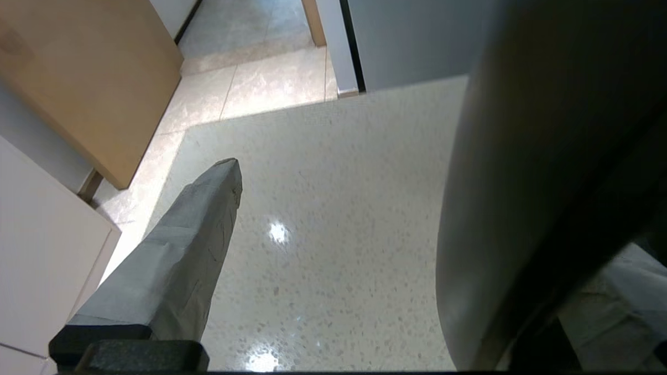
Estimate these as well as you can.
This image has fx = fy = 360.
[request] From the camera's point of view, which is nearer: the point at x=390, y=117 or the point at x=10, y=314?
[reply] The point at x=390, y=117 is in front.
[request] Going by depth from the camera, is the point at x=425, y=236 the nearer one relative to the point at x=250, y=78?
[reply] yes
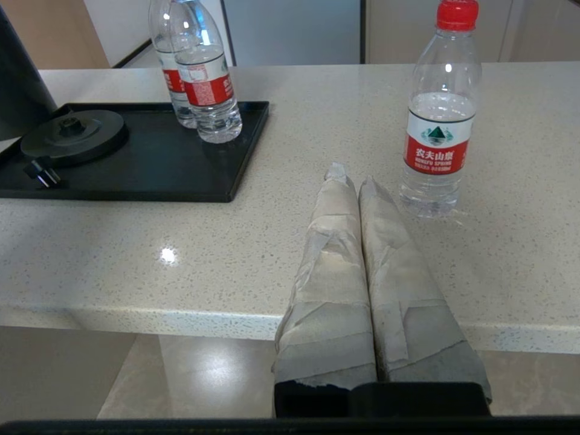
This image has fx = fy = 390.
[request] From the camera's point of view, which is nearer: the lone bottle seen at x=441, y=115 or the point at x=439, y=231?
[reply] The lone bottle seen at x=441, y=115 is in front.
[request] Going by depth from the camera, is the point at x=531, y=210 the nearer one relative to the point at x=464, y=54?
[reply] no
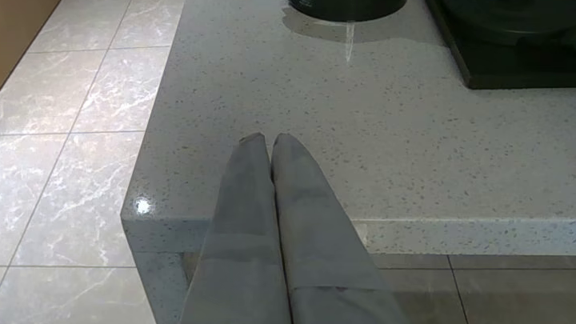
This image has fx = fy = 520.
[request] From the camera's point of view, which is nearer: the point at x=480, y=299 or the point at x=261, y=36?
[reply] The point at x=261, y=36 is in front.
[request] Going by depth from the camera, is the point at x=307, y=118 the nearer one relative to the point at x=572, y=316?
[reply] yes
